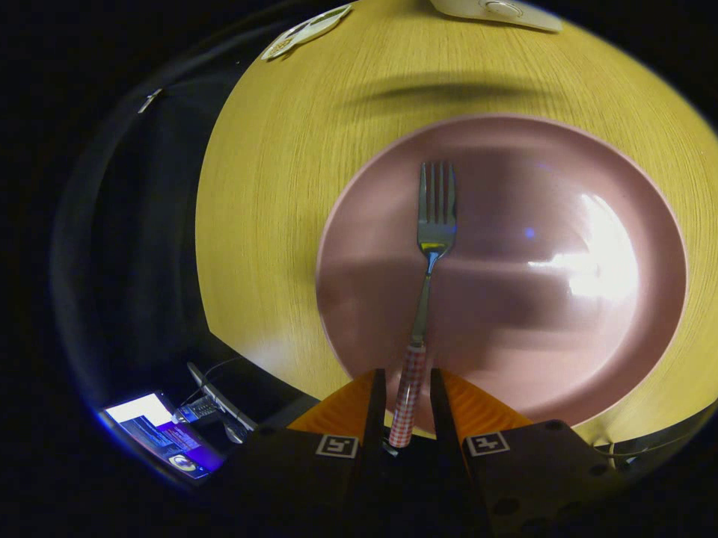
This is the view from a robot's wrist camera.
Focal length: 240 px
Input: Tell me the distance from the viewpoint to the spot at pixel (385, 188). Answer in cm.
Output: Around 13 cm.
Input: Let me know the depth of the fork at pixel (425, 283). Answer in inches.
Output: Maybe 5 in.
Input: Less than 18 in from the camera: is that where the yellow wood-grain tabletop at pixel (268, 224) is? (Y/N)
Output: Y
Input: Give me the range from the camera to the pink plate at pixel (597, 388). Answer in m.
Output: It's 0.08 m away.
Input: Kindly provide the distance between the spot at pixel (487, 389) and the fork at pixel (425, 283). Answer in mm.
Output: approx 96 mm
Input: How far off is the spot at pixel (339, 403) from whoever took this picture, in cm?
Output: 10 cm.
